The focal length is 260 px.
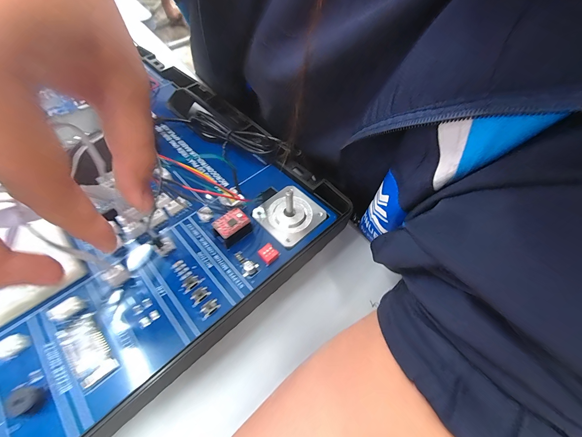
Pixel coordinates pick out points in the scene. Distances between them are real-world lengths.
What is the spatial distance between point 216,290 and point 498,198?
14.7 cm

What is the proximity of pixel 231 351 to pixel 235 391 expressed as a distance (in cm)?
2.3

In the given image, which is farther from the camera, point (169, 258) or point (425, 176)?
point (169, 258)

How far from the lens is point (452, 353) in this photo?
0.105 meters

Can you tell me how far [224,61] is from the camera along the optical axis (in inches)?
9.32

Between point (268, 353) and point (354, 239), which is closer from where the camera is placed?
point (268, 353)

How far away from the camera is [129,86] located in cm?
11.0

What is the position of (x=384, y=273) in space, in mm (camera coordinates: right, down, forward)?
(72, 42, 202)

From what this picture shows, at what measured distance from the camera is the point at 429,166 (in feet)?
0.436

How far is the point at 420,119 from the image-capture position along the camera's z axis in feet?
0.407

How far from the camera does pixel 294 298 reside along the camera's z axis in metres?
0.196

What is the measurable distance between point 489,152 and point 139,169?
0.511 ft

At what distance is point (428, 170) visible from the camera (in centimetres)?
13.4

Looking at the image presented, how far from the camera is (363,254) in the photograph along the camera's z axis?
0.706ft

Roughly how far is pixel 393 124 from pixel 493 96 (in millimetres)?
43

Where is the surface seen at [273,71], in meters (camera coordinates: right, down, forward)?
(-0.013, -0.112, 0.200)

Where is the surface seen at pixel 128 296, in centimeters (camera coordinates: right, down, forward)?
(-9.7, 4.7, 15.9)

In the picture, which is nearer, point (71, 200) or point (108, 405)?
point (71, 200)

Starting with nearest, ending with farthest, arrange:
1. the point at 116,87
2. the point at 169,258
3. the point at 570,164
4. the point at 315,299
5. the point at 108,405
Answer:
1. the point at 570,164
2. the point at 116,87
3. the point at 108,405
4. the point at 169,258
5. the point at 315,299

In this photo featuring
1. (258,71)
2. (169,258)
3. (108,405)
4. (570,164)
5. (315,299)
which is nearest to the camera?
(570,164)

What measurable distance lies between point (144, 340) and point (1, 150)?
0.108m

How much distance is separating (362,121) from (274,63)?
85mm

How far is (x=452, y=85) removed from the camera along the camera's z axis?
0.368 feet
